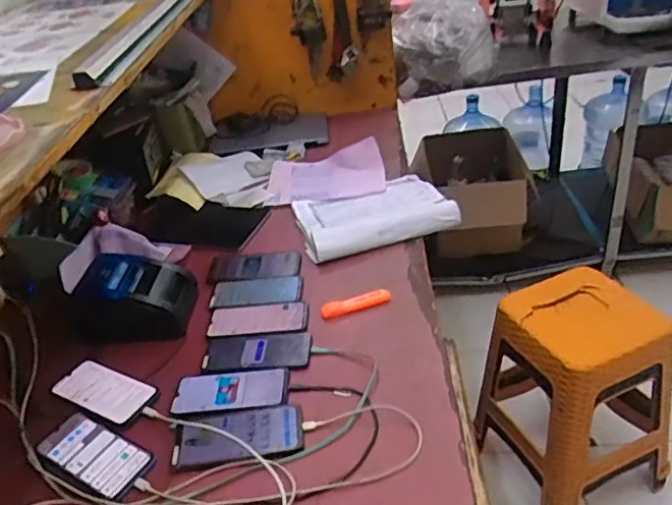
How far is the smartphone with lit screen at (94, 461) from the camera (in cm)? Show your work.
Opposite edges: (48, 434), (134, 482)
True span across the view ≈ 13.0 cm
Apparent span = √((134 - 48)² + (482 - 434)²) = 98 px
Focal length ≈ 600 px
Distance from the camera = focal length · true span / apparent span = 600 · 13.0 / 98 = 79.6 cm
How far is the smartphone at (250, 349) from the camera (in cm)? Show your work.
Opposite edges: (205, 354), (311, 349)
True span across the view ≈ 16.4 cm
Apparent span = √((311 - 205)² + (354 - 349)²) = 106 px
Distance from the camera = focal length · true span / apparent span = 600 · 16.4 / 106 = 92.8 cm
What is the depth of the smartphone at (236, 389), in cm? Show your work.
Opposite edges: (173, 398), (288, 386)
True span across the view ≈ 16.7 cm
Apparent span = √((288 - 173)² + (398 - 386)²) = 116 px
Distance from the camera = focal length · true span / apparent span = 600 · 16.7 / 116 = 86.4 cm
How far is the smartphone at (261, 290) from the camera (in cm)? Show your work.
Opposite edges: (211, 296), (302, 288)
True span across the view ≈ 16.3 cm
Apparent span = √((302 - 211)² + (296 - 288)²) = 91 px
Distance from the camera = focal length · true span / apparent span = 600 · 16.3 / 91 = 107.5 cm
